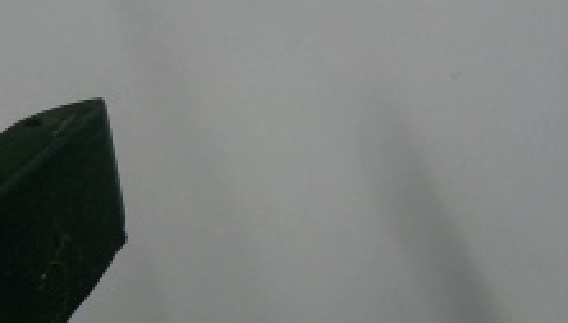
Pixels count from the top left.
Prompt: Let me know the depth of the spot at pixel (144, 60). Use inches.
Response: Approx. 8.5 in

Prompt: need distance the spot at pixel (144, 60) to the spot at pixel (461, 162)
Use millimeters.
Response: Approx. 122 mm

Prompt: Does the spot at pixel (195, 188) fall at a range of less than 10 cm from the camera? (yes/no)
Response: No

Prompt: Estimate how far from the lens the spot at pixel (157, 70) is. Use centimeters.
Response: Approx. 21.2 cm

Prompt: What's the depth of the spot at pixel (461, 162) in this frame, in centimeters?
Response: Approx. 18.2 cm

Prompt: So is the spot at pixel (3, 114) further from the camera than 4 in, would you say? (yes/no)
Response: Yes

